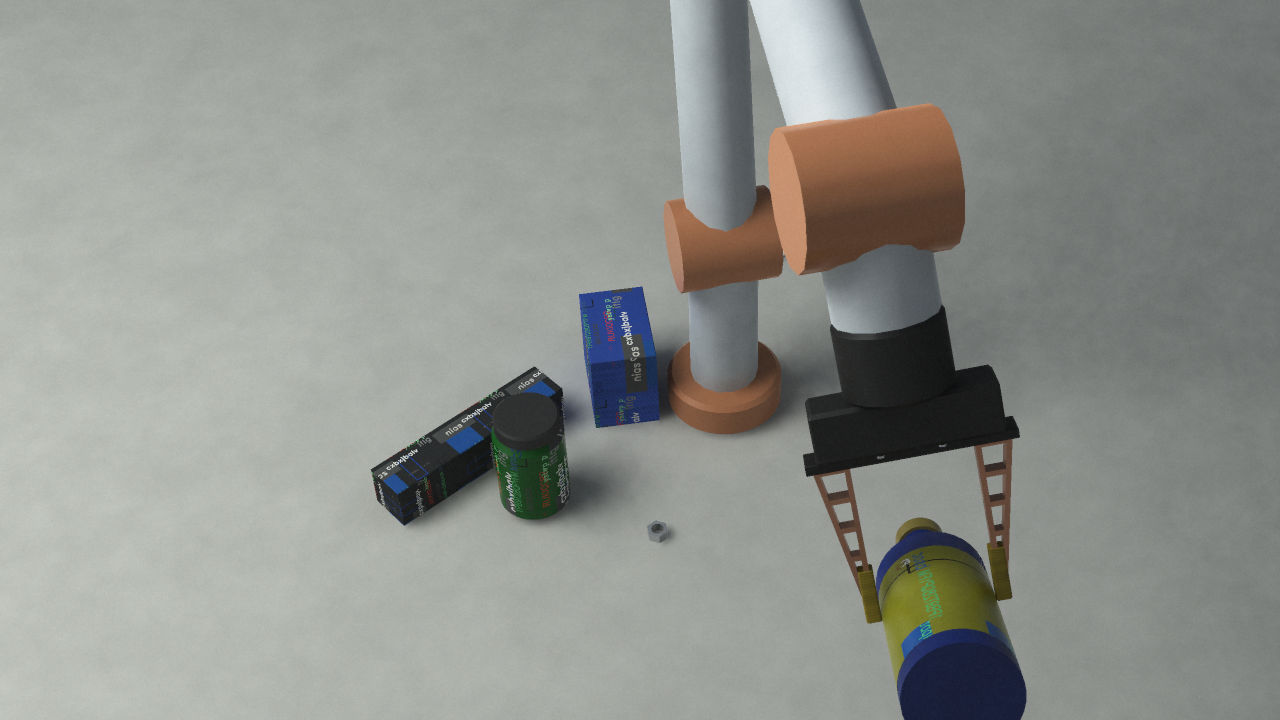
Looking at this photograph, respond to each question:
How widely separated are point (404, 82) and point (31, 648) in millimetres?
798

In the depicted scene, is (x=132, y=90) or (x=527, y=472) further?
(x=132, y=90)

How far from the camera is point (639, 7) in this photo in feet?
6.913

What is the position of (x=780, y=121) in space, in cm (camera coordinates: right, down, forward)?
(15.0, -25.4, 194.3)

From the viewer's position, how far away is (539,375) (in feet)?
5.329

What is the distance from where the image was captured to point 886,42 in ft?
6.685

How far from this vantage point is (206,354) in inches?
67.82

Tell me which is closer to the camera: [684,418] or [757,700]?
[757,700]

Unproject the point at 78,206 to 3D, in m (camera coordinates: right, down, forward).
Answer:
(-0.581, -0.159, 1.889)

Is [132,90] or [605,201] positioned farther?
[132,90]

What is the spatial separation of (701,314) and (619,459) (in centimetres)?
15.4

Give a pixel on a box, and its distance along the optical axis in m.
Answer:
[619,357], 1.579 m

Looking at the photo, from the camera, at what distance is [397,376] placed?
5.548 ft

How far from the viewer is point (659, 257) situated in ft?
5.888

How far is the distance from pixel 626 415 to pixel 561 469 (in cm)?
11.8

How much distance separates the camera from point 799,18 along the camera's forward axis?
997 millimetres

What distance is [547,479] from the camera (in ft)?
4.993

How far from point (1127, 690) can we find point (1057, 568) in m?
0.126
